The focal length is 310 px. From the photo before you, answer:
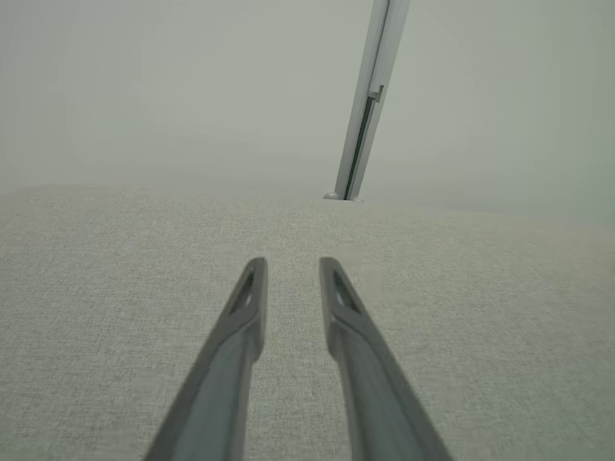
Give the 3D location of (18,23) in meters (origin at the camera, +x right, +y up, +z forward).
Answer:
(-0.556, 0.401, 0.571)

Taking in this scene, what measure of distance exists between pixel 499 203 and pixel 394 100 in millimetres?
420

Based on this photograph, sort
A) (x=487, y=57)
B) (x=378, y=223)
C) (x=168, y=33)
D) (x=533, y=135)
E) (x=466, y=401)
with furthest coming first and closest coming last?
(x=533, y=135), (x=487, y=57), (x=168, y=33), (x=378, y=223), (x=466, y=401)

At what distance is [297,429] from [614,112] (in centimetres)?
102.8

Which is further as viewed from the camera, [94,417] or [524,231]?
[524,231]

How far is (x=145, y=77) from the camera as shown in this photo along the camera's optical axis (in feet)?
2.120

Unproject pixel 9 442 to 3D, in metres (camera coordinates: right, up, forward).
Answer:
(-0.159, -0.114, 0.150)

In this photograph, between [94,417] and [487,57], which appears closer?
[94,417]

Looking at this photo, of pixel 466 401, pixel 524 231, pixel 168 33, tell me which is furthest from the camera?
pixel 168 33

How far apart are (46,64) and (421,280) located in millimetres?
807

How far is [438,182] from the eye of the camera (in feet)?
2.666

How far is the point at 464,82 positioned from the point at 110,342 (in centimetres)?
79.6

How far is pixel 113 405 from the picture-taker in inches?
6.89

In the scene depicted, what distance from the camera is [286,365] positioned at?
0.213 meters

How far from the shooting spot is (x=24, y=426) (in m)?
0.157

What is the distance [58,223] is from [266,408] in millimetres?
306

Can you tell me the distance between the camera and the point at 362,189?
0.811 meters

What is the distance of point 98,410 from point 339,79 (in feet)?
2.298

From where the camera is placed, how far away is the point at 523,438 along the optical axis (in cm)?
19.7

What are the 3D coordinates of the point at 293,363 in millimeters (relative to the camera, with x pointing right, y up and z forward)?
(-9, -94, 215)

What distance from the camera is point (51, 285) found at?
245 millimetres

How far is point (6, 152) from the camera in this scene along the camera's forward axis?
0.684m

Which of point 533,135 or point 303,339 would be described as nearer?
point 303,339
